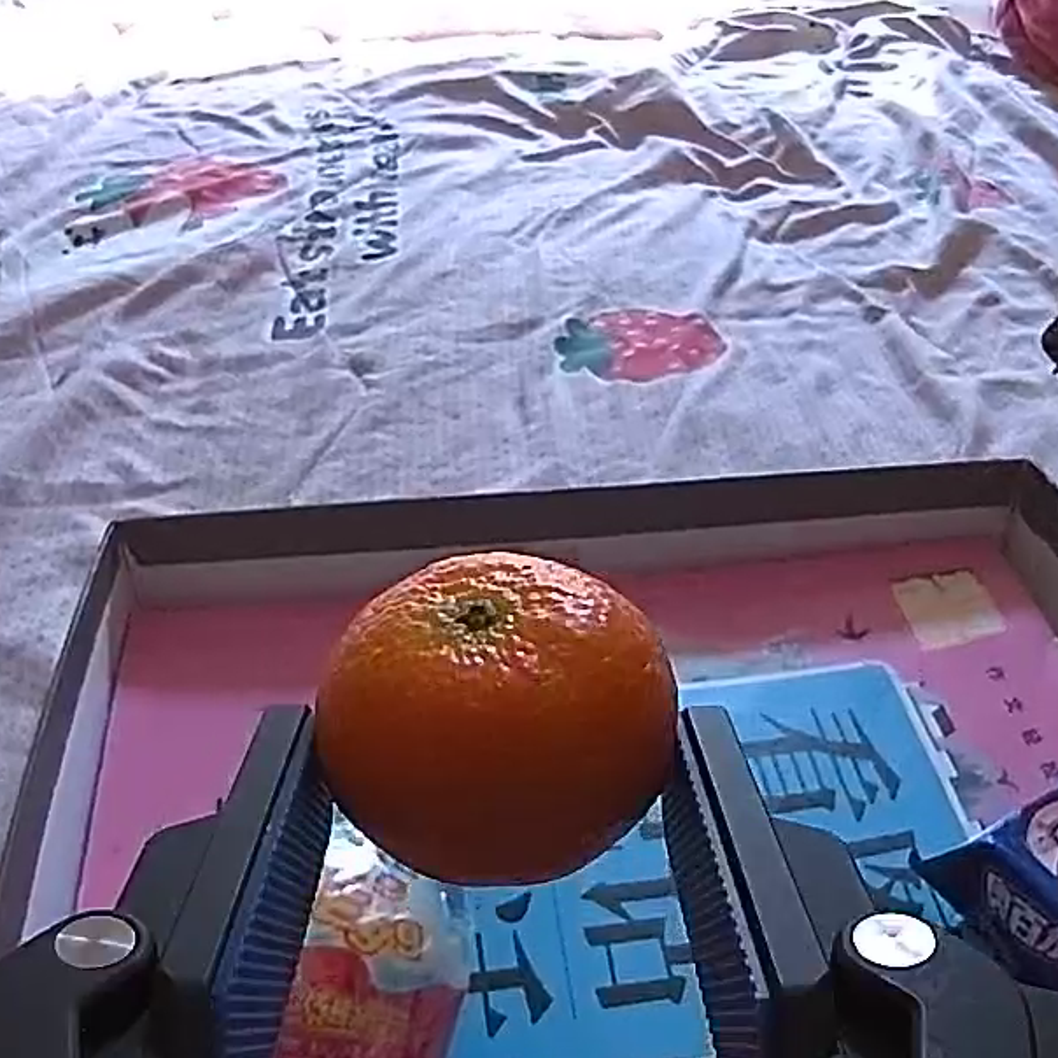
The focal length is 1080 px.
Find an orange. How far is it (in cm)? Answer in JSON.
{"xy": [500, 705], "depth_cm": 10.2}
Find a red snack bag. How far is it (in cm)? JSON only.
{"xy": [382, 966], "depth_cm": 18.0}
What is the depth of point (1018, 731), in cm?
27.2
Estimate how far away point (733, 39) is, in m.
0.781
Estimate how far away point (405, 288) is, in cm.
47.5
